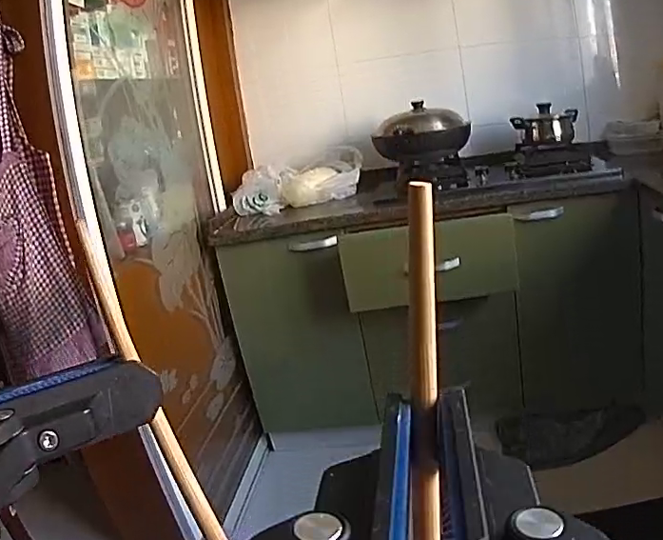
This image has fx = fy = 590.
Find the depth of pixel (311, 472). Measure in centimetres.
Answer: Somewhere near 183.6 centimetres.
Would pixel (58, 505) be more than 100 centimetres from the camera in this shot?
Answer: yes
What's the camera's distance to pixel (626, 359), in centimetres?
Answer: Looks like 164.8 centimetres.
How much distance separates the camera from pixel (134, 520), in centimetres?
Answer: It's 145.5 centimetres away.
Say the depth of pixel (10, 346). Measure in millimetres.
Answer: 1204 millimetres or so.
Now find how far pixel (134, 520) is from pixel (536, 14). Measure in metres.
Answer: Looks like 2.135 metres.
